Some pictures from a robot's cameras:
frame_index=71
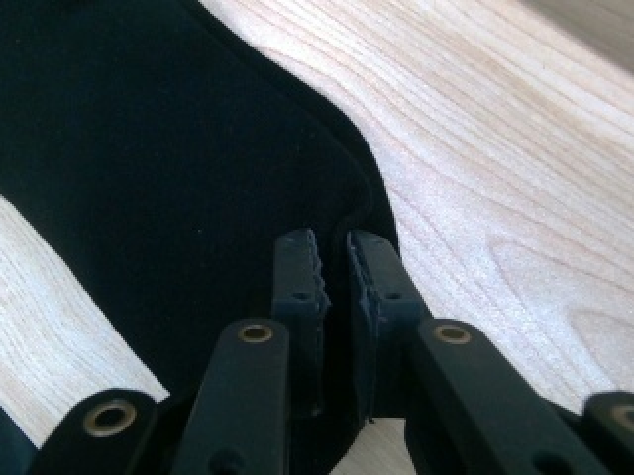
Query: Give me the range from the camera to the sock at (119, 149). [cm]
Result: ~12.5 cm
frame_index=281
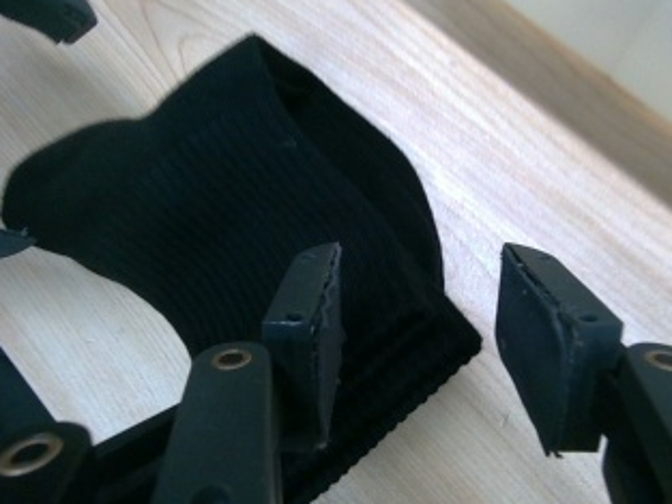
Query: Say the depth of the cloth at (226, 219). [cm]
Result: ~13.5 cm
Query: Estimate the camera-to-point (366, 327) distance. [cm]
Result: ~12.7 cm
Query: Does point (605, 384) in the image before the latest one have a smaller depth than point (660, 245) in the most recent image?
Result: Yes
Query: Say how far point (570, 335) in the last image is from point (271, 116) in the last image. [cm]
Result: ~9.4 cm
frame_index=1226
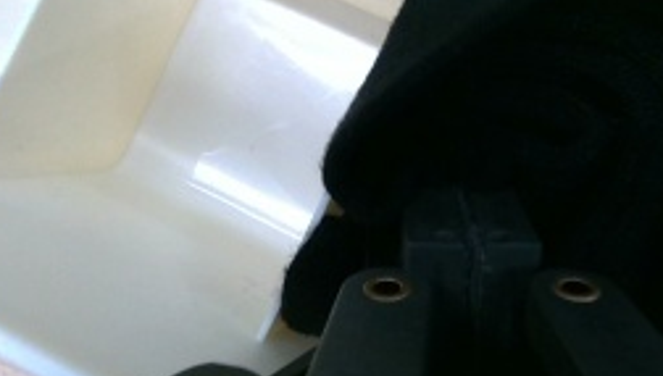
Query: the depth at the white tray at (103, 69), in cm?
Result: ~11.9 cm
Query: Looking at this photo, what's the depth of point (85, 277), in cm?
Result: ~8.7 cm
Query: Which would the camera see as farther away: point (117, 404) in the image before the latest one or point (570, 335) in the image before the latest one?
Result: Point (117, 404) in the image before the latest one
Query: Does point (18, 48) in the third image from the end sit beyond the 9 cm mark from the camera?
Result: Yes
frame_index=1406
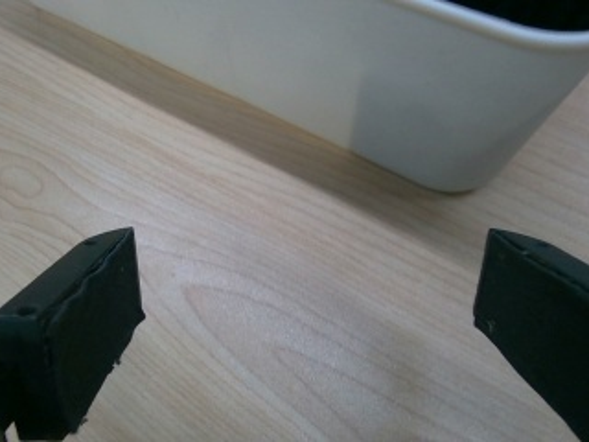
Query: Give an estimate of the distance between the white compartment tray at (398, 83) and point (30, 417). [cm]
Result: ~12.3 cm
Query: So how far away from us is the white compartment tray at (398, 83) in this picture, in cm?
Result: ~12.6 cm
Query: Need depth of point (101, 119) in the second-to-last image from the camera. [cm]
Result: ~12.7 cm
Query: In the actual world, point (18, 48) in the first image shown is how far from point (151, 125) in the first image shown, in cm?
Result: ~5.6 cm
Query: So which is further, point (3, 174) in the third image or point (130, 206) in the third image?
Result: Point (130, 206) in the third image
